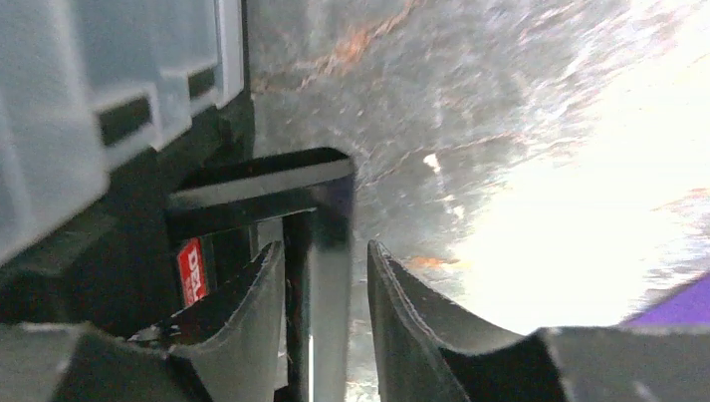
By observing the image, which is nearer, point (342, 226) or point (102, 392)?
point (102, 392)

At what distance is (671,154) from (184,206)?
16.0 cm

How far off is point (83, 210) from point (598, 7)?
0.520 feet

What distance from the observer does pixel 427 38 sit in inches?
6.33

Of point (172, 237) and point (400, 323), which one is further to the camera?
point (172, 237)

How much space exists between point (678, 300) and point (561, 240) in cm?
4.7

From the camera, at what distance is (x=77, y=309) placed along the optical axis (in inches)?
2.96

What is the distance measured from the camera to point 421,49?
0.534 ft

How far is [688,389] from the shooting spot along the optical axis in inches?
1.26

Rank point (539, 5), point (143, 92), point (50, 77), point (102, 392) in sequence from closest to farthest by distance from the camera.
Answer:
point (102, 392) < point (50, 77) < point (143, 92) < point (539, 5)

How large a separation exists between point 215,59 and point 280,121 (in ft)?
0.188

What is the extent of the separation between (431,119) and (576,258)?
3.19 inches

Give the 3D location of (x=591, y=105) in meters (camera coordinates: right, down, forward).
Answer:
(0.082, -0.033, 0.154)

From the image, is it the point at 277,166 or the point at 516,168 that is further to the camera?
the point at 516,168

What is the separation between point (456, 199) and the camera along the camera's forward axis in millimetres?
183

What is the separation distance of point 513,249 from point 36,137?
169mm

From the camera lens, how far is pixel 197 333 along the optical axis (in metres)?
0.072

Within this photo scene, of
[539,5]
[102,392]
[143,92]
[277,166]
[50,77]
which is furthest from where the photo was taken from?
[539,5]

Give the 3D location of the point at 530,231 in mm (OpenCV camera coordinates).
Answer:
(71, 13, 179)

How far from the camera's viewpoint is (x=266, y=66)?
0.183 metres

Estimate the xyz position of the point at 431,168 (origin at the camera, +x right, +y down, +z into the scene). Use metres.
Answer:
(0.032, -0.014, 0.180)

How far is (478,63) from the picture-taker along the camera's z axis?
0.159m

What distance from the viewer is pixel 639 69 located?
0.146m
